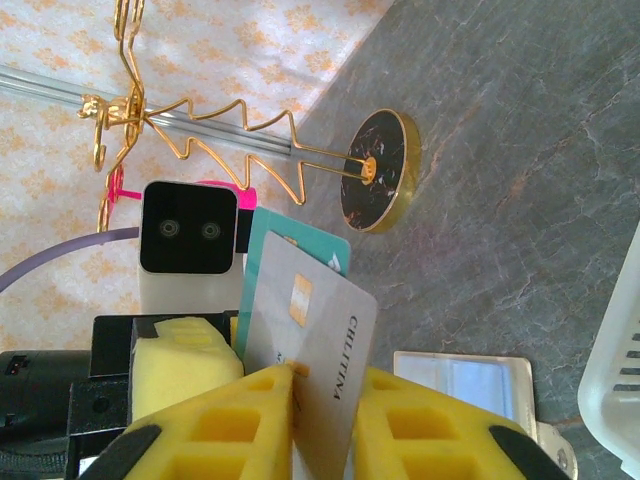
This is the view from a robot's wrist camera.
Prompt: More than 6 centimetres between the camera and the grey chip card located at <310, 320>?
Response: Yes

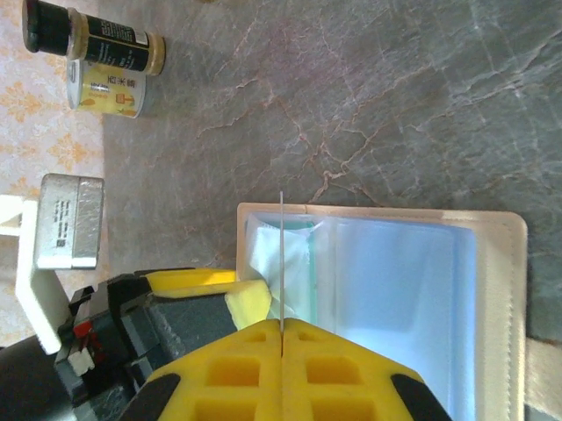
Prompt: More than 20 centimetres between the camera and the holder located at <502, 289>?
Response: No

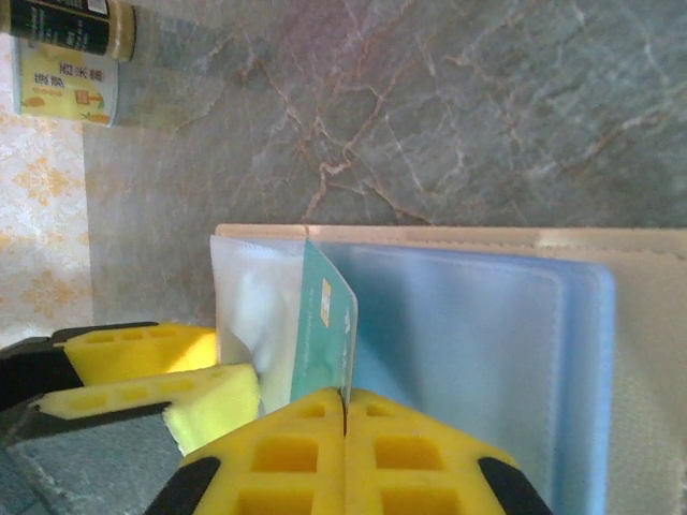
Prompt: More than 5 centimetres between the camera and the teal credit card located at <323, 334>?
Response: Yes

